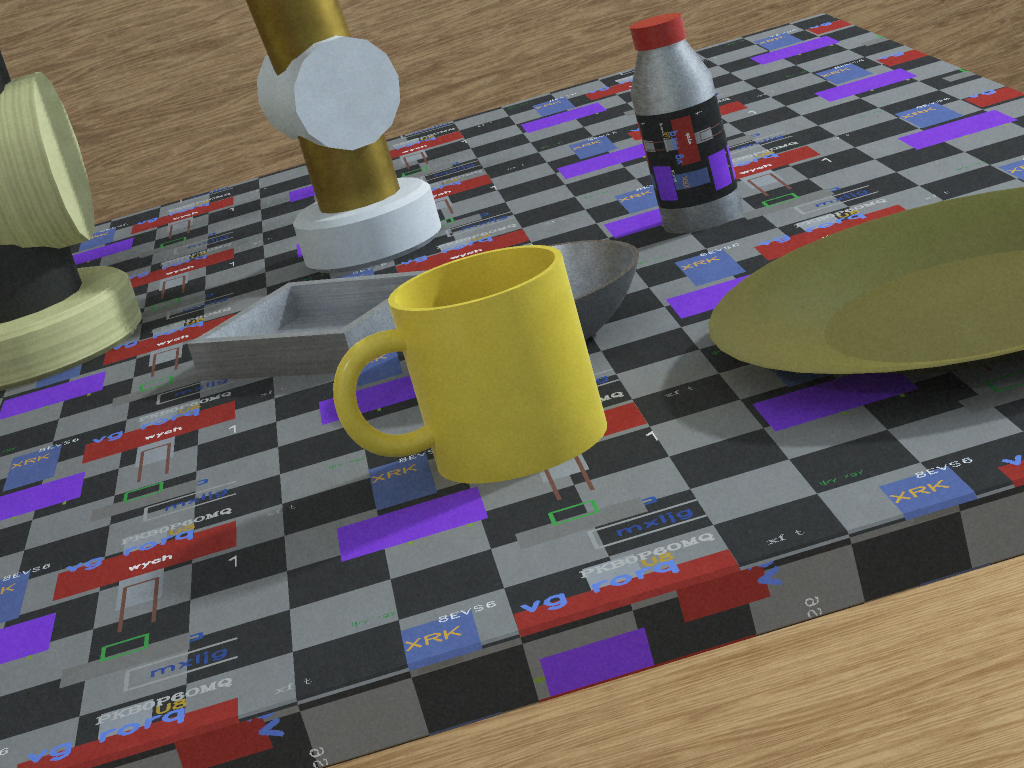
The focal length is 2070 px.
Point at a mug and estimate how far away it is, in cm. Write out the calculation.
Location: (485, 368)
Endpoints: (336, 408), (584, 342)
Span in pixels = √((584 - 336)² + (408 - 342)²) = 257 px
True span ≈ 11.1 cm
Distance = focal length × true span / span in pixels = 2070 × 11.1 / 257 = 89.4 cm
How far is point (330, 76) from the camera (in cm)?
127.8
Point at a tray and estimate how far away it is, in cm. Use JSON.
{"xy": [298, 314], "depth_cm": 122.8}
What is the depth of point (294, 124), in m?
1.295
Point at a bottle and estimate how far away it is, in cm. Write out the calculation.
Location: (681, 129)
Endpoints: (654, 17), (705, 228)
Span in pixels = √((705 - 654)² + (228 - 17)²) = 217 px
True span ≈ 12.3 cm
Distance = focal length × true span / span in pixels = 2070 × 12.3 / 217 = 117.3 cm
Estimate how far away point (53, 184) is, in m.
1.241
